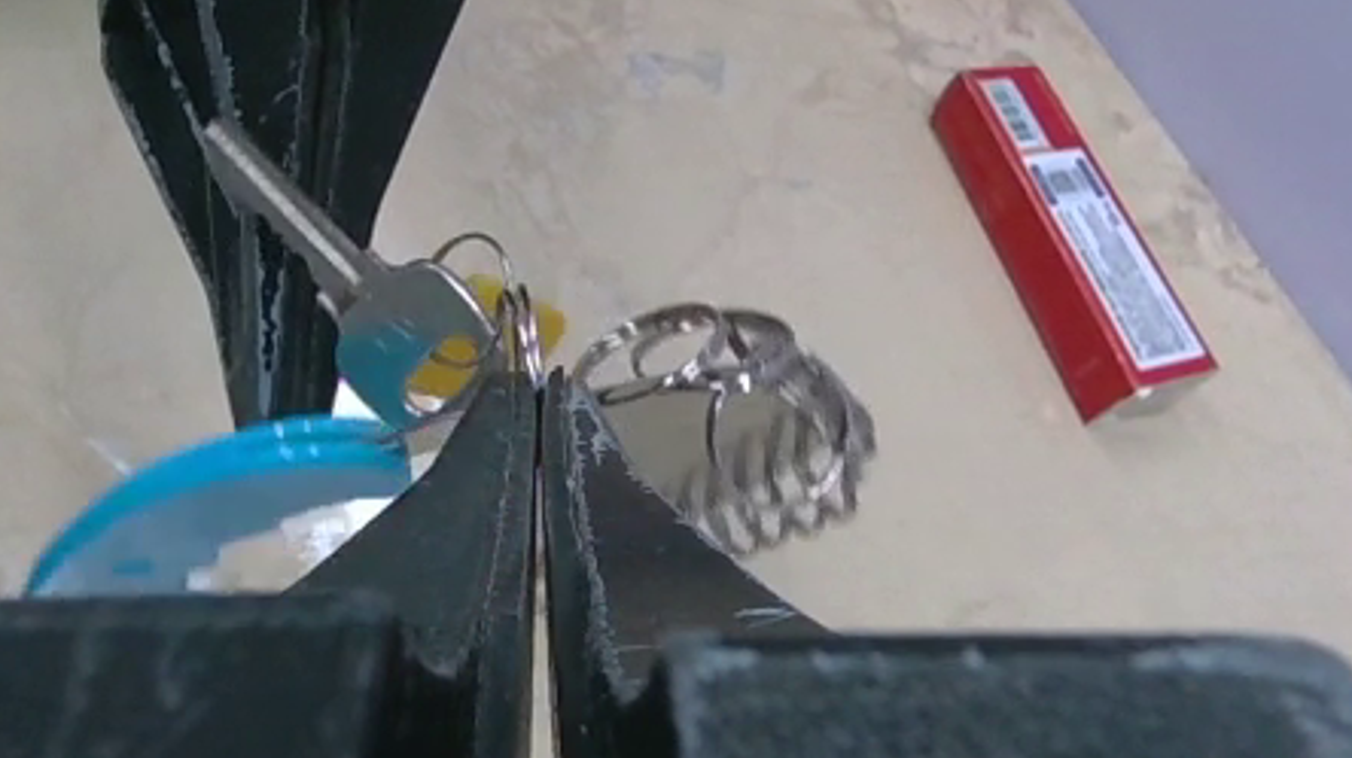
the red box max extent ... 19.0 cm
width of the red box in scene ... 6.1 cm
the red box or the key farther away ... The red box
